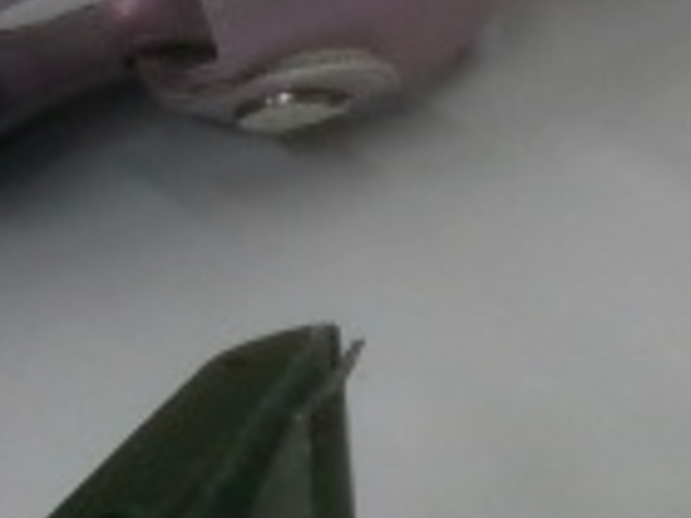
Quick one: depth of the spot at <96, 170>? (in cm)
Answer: 19.4cm, roughly.
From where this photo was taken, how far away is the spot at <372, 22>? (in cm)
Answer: It's 17.0cm away.
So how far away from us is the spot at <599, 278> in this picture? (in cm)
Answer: Its depth is about 15.9cm.
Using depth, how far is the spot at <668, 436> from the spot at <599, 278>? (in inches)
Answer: Approximately 1.1in.
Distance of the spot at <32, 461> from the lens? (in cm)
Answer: Maybe 16.0cm.
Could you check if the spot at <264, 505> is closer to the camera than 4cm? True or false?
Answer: false
